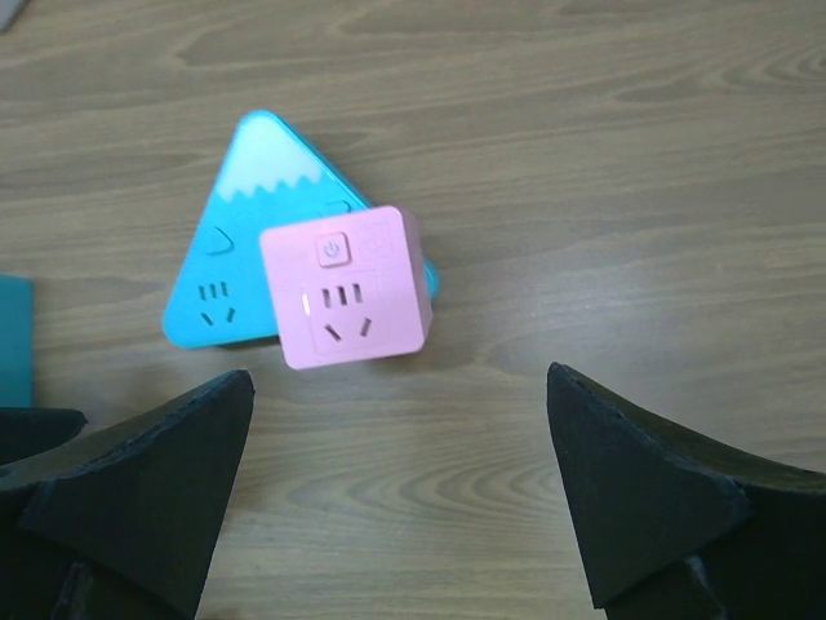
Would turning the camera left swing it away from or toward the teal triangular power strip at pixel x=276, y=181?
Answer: toward
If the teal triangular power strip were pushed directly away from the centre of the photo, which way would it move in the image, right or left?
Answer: left
